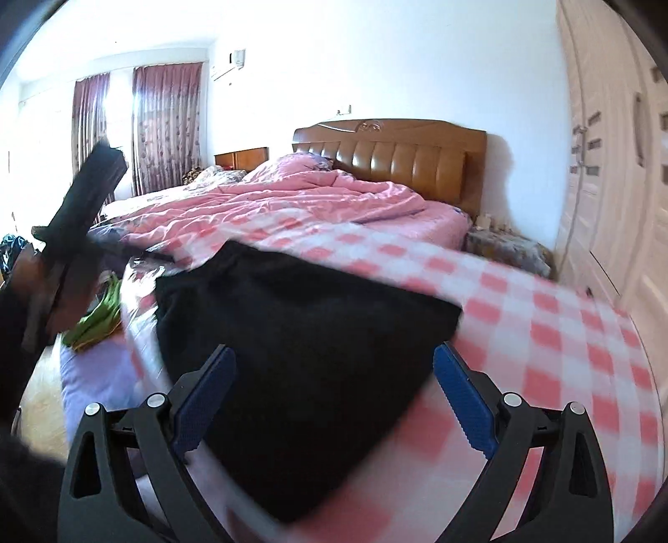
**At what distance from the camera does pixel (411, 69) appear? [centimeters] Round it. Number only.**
143

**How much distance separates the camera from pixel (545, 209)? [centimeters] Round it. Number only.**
125

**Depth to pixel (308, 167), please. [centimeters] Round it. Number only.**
178

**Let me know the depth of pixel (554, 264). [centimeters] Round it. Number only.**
115

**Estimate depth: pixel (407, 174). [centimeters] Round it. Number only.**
165

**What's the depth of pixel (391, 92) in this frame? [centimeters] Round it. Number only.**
161

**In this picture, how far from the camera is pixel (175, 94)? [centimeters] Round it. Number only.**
274

